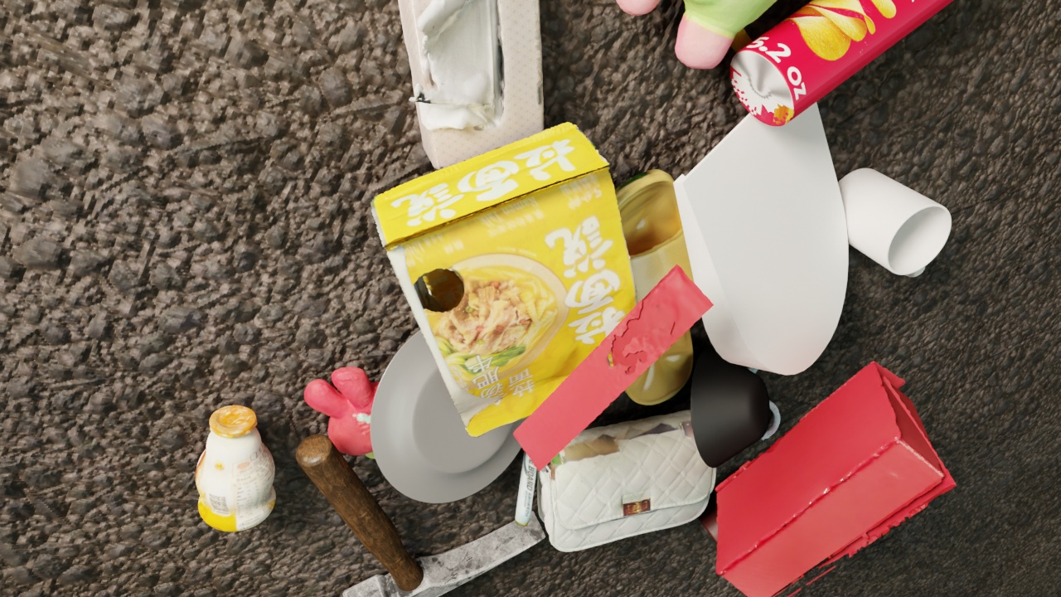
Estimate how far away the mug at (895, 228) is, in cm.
75.6
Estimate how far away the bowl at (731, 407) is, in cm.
77.4
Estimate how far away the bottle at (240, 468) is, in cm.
63.7
